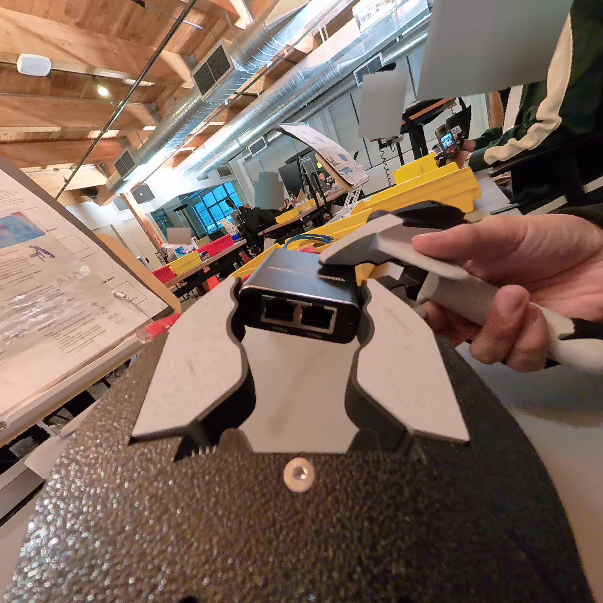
Roughly how far is the small black switch @ (298, 298) from the tilted instruction board @ (58, 277) in the actual scene?
Answer:
approx. 47.9 centimetres
Could you estimate how far the surface at (290, 17) is from the camera?
Answer:
approx. 278.2 centimetres
Report the depth value at the surface at (588, 458).
Answer:
approx. 14.0 centimetres
